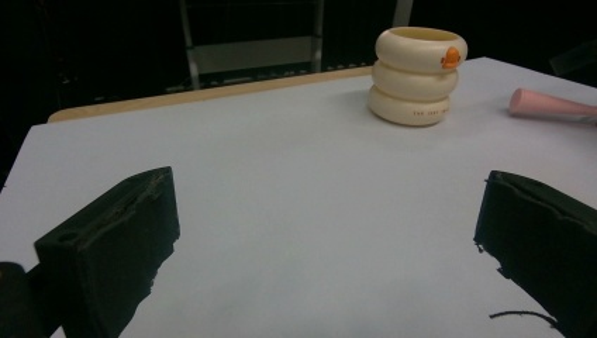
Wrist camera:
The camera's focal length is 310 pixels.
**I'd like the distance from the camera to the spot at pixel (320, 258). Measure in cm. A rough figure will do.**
~21 cm

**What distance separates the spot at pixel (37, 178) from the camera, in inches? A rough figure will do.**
~11 in

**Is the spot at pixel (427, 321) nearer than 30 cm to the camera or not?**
Yes

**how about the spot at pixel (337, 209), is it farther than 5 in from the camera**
Yes

